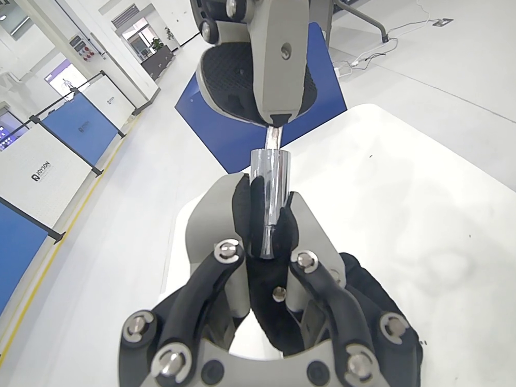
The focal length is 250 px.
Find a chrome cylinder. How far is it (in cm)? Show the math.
Pixel: (270, 163)
Opposite edges: (252, 192), (288, 193)
Apparent size = sqrt((288 - 252)**2 + (193 - 192)**2) = 36 px
Real size ~ 1.6 cm
Distance from the camera = focal length * real size / apparent size = 250 * 1.6 / 36 = 11.1 cm
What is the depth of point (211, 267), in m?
0.079
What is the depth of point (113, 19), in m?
5.639
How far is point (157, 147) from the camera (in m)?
3.301
